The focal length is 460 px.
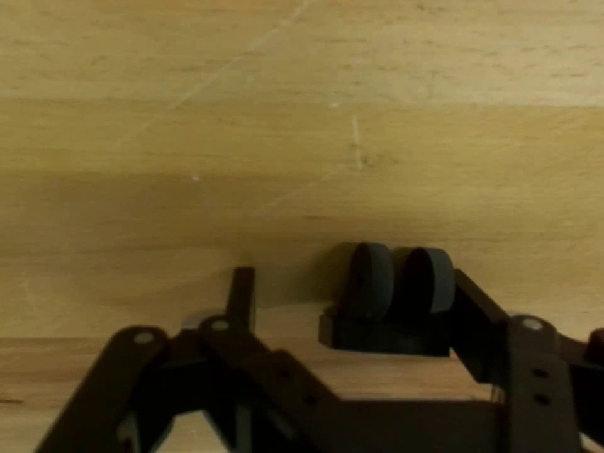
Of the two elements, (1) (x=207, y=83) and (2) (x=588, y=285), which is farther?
(2) (x=588, y=285)

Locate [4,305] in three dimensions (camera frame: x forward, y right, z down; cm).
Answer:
(16.0, -10.8, 2.9)

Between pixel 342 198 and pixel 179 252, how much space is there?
0.185ft

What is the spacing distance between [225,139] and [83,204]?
0.163 ft

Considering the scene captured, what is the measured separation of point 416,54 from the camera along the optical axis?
0.394 feet

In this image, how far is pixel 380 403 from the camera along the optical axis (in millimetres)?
97

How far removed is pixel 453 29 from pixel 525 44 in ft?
0.063

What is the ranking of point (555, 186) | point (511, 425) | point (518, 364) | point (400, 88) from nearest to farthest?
point (511, 425), point (518, 364), point (400, 88), point (555, 186)

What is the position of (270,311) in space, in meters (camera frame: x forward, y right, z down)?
(0.171, -0.012, 0.032)

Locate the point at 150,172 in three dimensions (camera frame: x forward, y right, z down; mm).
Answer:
(133, -45, -16)

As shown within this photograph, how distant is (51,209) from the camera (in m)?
0.138

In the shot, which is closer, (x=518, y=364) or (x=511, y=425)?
(x=511, y=425)

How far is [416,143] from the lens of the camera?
5.33 inches

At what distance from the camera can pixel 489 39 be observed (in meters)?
0.119

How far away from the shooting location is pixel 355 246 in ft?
0.512

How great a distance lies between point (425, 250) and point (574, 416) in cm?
6.8

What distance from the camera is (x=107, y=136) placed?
125 mm

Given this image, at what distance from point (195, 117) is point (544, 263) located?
5.03 inches

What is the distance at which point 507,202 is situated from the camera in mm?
150

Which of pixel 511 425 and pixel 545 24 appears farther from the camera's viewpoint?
pixel 545 24

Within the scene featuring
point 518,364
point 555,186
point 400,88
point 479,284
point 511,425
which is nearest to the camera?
point 511,425

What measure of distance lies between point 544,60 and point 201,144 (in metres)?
0.092

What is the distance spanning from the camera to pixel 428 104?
0.128 m
